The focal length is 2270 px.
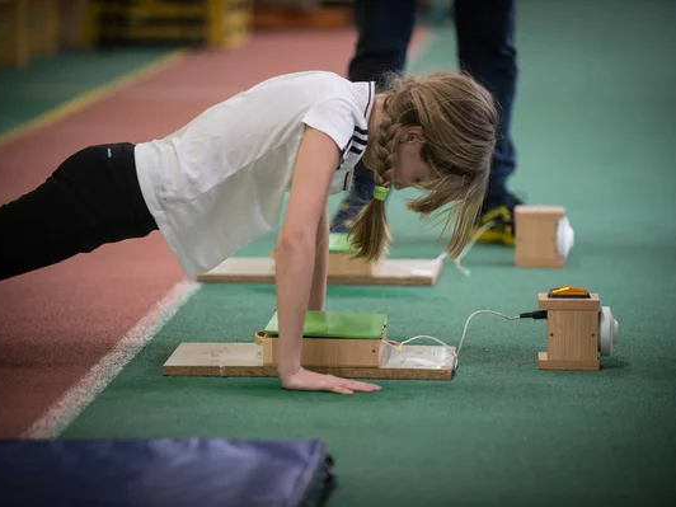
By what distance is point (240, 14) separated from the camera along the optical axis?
71.2 ft

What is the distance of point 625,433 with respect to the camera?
459cm

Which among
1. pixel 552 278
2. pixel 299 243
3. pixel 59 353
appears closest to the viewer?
pixel 299 243

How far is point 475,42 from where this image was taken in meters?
7.97

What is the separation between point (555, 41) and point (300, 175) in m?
16.1

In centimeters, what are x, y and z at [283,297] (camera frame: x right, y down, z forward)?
(-11, 9, 480)

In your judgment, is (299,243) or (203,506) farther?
(299,243)

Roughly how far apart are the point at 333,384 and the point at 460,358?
0.64m

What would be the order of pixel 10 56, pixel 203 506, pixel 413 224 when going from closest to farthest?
pixel 203 506 → pixel 413 224 → pixel 10 56

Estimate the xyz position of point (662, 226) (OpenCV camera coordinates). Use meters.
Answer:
(1.20, -0.10, 8.39)

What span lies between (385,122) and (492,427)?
2.87ft

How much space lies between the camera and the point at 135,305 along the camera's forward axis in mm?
6516

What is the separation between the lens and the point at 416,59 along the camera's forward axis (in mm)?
17724

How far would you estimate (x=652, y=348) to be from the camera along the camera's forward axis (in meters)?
5.69

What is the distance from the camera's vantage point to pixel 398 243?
315 inches

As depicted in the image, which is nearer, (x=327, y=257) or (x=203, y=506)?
(x=203, y=506)

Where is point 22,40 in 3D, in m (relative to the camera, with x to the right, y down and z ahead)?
(-2.41, -1.63, 17.34)

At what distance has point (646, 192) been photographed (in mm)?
9520

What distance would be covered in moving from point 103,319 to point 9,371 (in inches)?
35.2

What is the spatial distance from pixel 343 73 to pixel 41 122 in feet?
13.2

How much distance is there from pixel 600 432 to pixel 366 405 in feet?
1.78

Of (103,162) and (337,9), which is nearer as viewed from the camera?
(103,162)

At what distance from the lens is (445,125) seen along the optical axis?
16.7 feet
